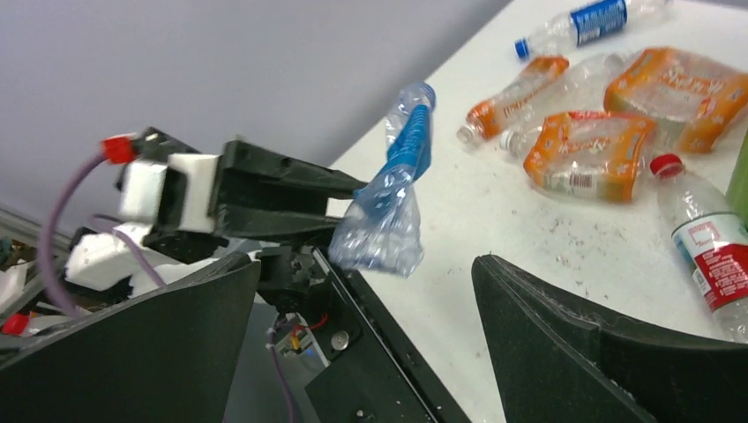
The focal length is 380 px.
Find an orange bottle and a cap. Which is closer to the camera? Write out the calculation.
Orange bottle: at (489, 116), depth ≈ 61.8 cm
Cap: at (663, 162), depth ≈ 46.5 cm
Comparison: 46.5 < 61.8
Closer to the camera: cap
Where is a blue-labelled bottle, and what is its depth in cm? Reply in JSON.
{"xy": [598, 19], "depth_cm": 61.8}
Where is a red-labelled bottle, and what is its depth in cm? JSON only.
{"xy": [710, 233], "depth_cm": 39.0}
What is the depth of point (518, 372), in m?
0.106
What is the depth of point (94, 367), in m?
0.062
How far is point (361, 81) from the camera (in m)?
0.780
